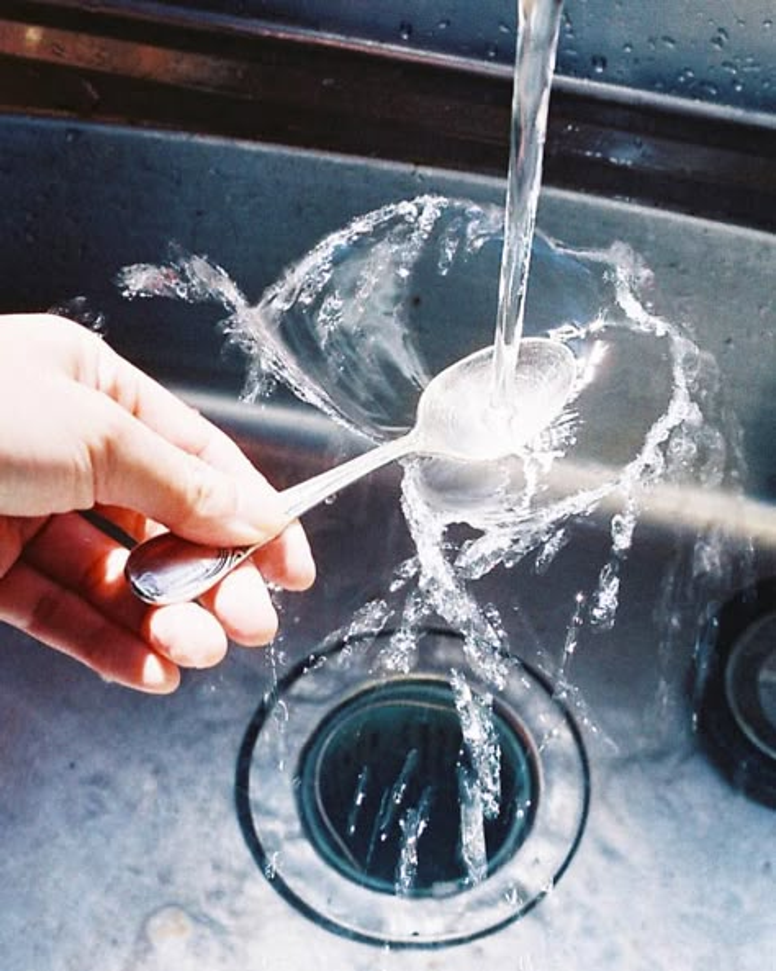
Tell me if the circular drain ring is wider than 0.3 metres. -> no
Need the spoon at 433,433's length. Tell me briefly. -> Maybe 0.16 metres.
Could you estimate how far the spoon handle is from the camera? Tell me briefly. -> Close to 0.46 metres.
